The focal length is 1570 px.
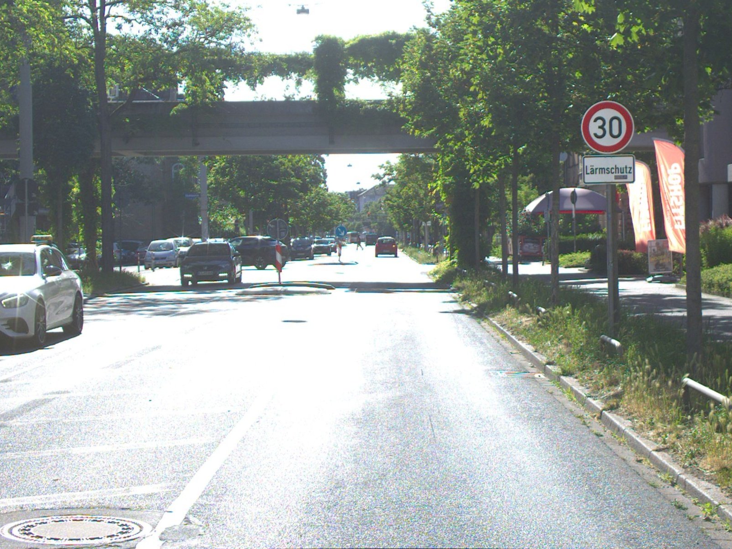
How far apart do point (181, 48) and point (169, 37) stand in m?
0.46

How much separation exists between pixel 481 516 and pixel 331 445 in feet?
9.77

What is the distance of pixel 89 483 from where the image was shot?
9857 millimetres

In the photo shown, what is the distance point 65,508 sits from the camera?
8.97m

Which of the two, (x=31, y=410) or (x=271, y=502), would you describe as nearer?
(x=271, y=502)

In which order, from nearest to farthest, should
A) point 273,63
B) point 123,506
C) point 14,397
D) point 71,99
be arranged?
point 123,506 → point 14,397 → point 71,99 → point 273,63

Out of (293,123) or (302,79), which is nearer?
(293,123)

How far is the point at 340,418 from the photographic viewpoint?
539 inches

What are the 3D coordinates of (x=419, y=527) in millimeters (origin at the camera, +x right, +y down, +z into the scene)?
(294, 1383, 8634)

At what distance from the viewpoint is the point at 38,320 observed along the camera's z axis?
2245 cm

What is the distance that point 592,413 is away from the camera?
1460 cm

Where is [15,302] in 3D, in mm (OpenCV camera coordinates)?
(-4950, 397, 22218)

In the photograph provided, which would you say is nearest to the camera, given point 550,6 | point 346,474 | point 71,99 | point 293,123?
point 346,474

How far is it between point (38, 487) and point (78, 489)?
29 centimetres

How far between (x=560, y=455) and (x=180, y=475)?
3.00 metres

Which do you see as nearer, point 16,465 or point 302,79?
point 16,465

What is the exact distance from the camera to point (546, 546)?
818 cm

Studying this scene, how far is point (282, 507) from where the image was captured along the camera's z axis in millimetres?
9167

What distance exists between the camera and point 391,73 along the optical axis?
59.8m

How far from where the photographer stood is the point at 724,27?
49.0 ft

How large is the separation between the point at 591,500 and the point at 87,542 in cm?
328

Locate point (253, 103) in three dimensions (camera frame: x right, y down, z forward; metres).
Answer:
(-3.96, -5.99, 55.32)

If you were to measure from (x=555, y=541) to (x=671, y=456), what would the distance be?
3.10 m
